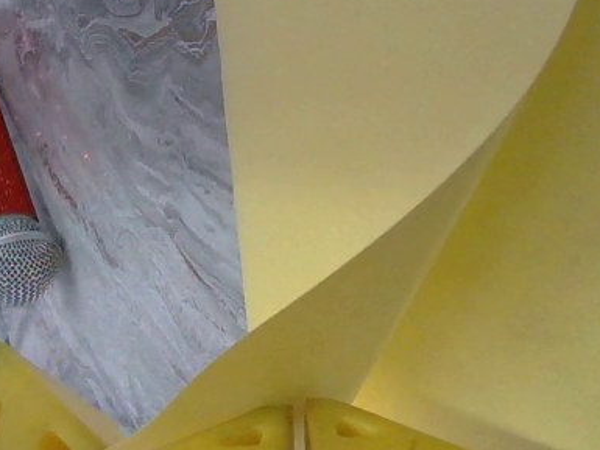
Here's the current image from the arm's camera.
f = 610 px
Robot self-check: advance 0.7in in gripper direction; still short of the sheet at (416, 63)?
yes
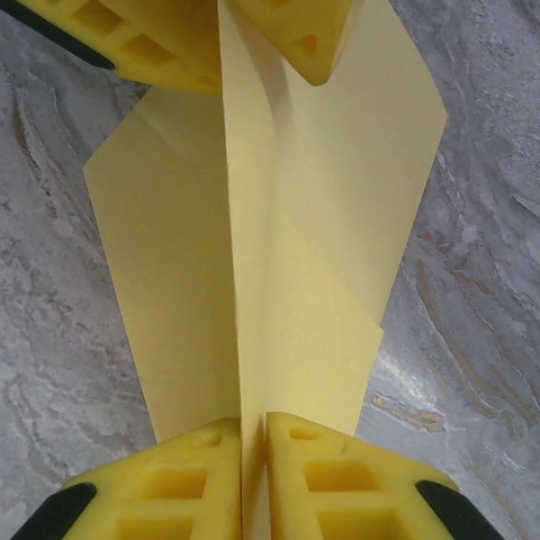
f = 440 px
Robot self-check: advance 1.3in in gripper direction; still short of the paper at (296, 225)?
yes
